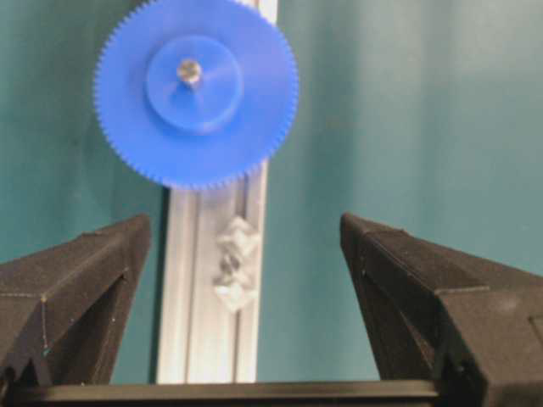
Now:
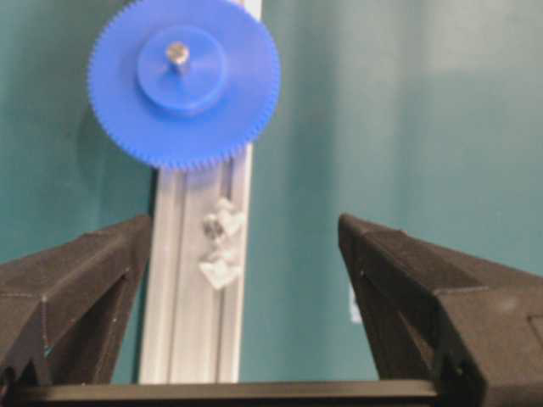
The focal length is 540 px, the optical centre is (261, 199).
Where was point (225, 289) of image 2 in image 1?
[240, 312]
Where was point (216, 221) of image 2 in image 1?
[231, 242]
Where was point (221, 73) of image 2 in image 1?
[235, 88]
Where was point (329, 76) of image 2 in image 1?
[349, 79]
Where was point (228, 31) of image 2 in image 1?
[243, 40]
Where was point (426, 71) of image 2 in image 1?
[452, 74]
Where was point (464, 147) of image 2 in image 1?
[490, 157]
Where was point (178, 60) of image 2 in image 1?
[190, 80]
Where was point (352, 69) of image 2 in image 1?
[374, 71]
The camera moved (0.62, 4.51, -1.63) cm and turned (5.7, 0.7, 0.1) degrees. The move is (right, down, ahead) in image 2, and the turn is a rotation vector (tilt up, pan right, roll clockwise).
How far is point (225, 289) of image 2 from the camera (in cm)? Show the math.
Match in image 1: (240, 312)
Lens distortion: small
Corrected for the turn = (240, 312) rotated by (-5.7, -0.7, -0.1) degrees = (233, 370)
Disparity in y = 370 - 289 = 81 px
Pixels from centre = 370 - 199 = 171 px
Depth = (focal length * move down - pixels from centre * move ahead) / disparity = (540 * 4.51 - 171 * (-1.63)) / 81 = (2435.4 - (-278.73)) / 81 = 2714.13 / 81 = 33.5 cm
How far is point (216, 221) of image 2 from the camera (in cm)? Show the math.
Match in image 1: (231, 242)
Lens distortion: small
Corrected for the turn = (231, 242) rotated by (-5.7, -0.7, -0.1) degrees = (224, 297)
Disparity in y = 297 - 221 = 76 px
Pixels from centre = 297 - 199 = 98 px
Depth = (focal length * move down - pixels from centre * move ahead) / disparity = (540 * 4.51 - 98 * (-1.63)) / 76 = (2435.4 - (-159.74)) / 76 = 2595.14 / 76 = 34.1 cm
